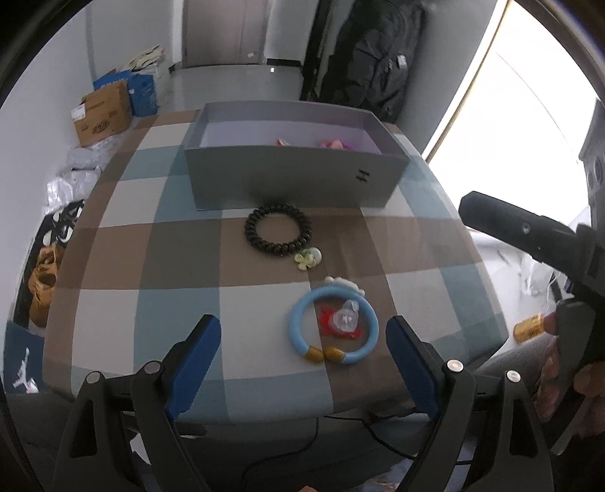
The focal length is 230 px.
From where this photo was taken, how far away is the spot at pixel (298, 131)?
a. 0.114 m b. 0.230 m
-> b. 0.230 m
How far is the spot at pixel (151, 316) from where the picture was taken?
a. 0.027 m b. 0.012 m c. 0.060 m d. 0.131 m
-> d. 0.131 m
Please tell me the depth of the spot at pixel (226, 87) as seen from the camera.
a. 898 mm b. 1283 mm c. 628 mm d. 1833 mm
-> b. 1283 mm
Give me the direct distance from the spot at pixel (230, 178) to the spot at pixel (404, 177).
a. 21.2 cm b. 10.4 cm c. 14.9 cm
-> a. 21.2 cm
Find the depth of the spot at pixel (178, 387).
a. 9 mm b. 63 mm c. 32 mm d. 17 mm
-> b. 63 mm
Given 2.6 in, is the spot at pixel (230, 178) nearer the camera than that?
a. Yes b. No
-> b. No
